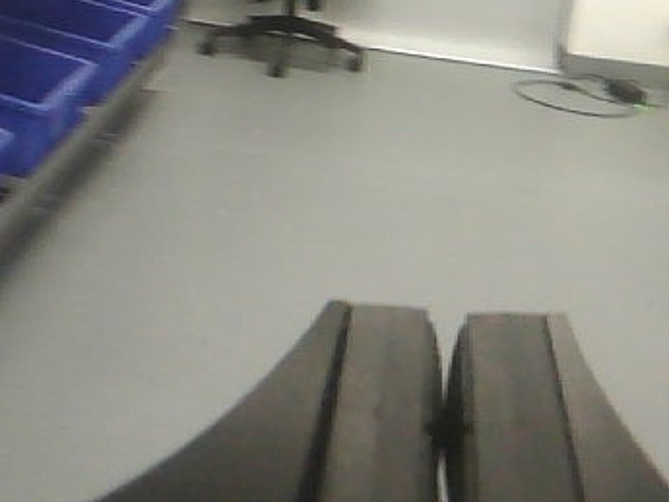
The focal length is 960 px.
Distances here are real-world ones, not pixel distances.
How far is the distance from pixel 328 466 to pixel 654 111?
3.917m

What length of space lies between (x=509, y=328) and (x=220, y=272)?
80.26 inches

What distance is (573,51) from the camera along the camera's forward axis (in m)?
4.120

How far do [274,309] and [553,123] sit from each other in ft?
5.909

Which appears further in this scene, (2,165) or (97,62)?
(97,62)

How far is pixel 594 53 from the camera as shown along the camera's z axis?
4.114 m

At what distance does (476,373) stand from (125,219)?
231.3 centimetres

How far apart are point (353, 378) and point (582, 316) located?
6.831 feet

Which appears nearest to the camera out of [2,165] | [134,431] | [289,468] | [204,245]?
[289,468]

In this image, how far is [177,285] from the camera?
6.801 feet

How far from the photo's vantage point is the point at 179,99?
3.335m

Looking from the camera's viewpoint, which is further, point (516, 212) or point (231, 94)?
point (231, 94)

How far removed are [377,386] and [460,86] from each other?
3830 mm

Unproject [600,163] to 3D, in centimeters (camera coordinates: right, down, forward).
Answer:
(87.0, -28.2, 308.0)

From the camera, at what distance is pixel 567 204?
2.720 metres

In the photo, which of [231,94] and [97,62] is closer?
[97,62]

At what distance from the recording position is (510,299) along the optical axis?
2.118 metres

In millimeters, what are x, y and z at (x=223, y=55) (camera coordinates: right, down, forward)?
(-456, -805, 3946)

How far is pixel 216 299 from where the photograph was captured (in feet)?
6.662

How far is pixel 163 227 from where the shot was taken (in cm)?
233.9

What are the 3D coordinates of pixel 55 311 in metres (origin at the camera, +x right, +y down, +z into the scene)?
(-0.536, 0.111, 1.954)

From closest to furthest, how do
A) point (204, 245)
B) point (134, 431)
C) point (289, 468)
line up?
point (289, 468) < point (134, 431) < point (204, 245)

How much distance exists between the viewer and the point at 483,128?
10.902 ft
